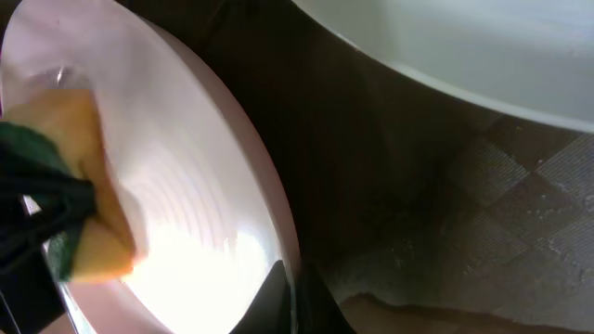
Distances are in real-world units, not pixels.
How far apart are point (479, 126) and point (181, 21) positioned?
0.098 metres

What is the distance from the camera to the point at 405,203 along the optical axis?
0.081 metres

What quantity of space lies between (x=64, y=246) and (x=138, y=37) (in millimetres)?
114

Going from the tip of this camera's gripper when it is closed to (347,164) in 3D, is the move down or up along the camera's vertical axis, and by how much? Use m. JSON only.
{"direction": "up", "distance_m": 0.035}

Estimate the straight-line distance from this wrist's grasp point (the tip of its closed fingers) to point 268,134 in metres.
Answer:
0.046

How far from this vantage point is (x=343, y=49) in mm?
78

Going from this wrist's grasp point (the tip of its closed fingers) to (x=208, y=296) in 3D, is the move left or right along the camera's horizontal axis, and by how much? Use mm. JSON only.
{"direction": "left", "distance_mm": 40}

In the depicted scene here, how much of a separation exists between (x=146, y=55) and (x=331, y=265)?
103 mm

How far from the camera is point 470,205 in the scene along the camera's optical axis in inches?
2.84

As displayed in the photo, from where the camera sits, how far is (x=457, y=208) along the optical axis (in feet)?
0.243

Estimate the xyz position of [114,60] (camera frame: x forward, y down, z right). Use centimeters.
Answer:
(12.6, -4.4, -7.6)

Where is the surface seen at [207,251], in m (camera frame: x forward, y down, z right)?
(0.129, 0.037, -0.037)

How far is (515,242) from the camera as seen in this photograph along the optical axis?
69 millimetres

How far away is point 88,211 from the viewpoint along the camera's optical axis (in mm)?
156

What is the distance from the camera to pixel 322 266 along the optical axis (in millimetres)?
101

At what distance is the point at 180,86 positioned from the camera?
10.8 centimetres

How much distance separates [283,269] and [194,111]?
2.48 inches

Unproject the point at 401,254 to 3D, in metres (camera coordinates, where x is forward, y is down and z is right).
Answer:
(0.085, 0.025, 0.030)

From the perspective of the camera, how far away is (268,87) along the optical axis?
9.3 cm

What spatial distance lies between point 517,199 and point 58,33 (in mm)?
186

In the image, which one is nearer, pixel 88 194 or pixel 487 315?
pixel 487 315

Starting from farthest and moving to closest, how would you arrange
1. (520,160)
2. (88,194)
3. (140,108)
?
(88,194) → (140,108) → (520,160)

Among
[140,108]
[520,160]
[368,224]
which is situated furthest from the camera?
[140,108]

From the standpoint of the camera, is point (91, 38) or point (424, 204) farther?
point (91, 38)

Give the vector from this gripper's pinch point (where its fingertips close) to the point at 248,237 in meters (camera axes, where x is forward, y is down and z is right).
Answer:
(0.017, -0.008, -0.017)
